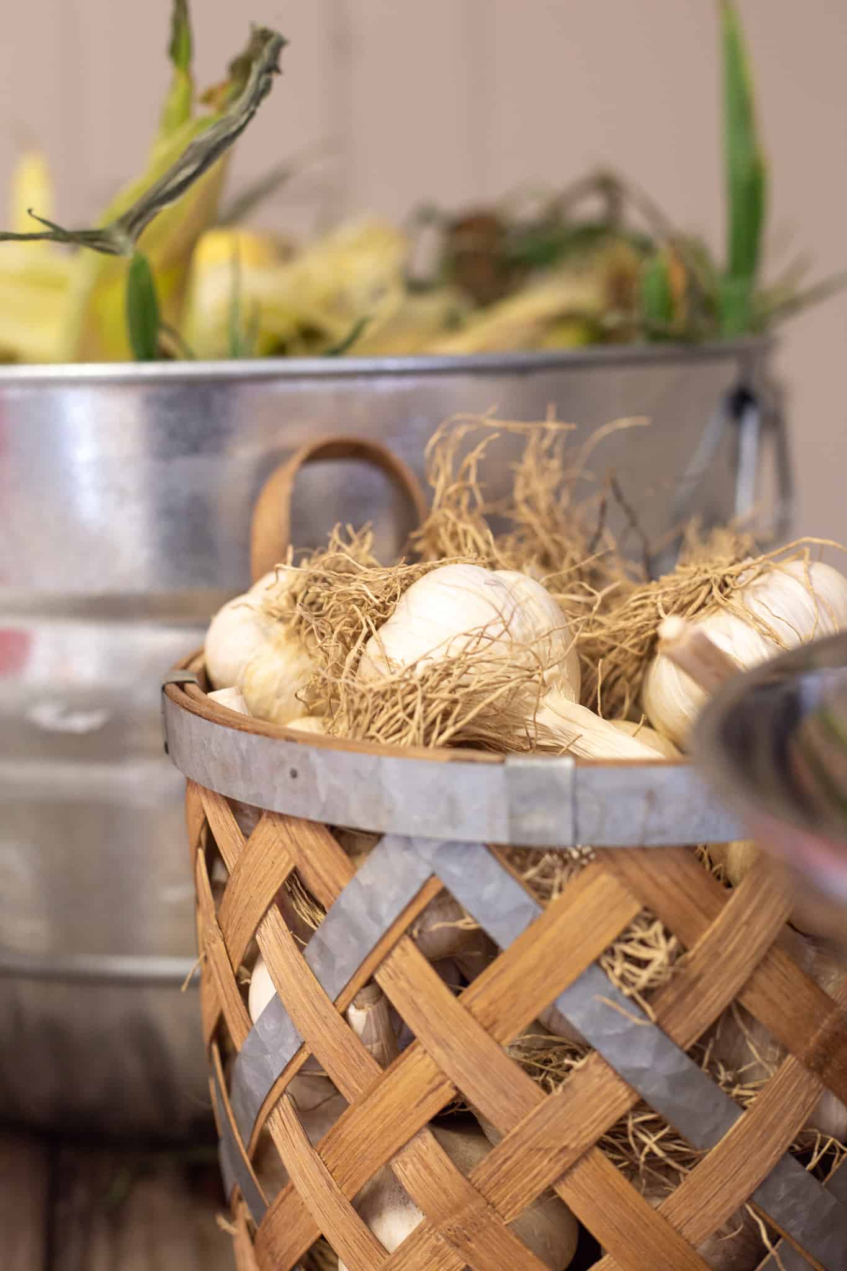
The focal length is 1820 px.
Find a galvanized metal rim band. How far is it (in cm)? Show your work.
Pixel: (437, 785)
Edge pixels: (168, 750), (736, 826)
Span in pixels = √((736 − 168)² + (826 − 750)²) = 573 px
True span ≈ 16.3 cm
Distance from the camera = focal length × true span / span in pixels = 1820 × 16.3 / 573 = 51.8 cm
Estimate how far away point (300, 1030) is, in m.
0.56
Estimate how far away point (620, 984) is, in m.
0.53
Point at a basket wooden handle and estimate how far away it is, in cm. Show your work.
Pixel: (285, 485)
Edge pixels: (250, 529), (394, 454)
Span in pixels = √((394 − 250)² + (529 − 454)²) = 162 px
True span ≈ 6.2 cm
Distance from the camera = focal length × true span / span in pixels = 1820 × 6.2 / 162 = 69.7 cm
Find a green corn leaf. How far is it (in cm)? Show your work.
Pixel: (143, 310)
Edge pixels: (139, 252), (146, 361)
Span in pixels = √((146 − 139)² + (361 − 252)²) = 109 px
True span ≈ 4.5 cm
Distance from the camera = focal length × true span / span in pixels = 1820 × 4.5 / 109 = 75.1 cm
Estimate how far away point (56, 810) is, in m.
0.77
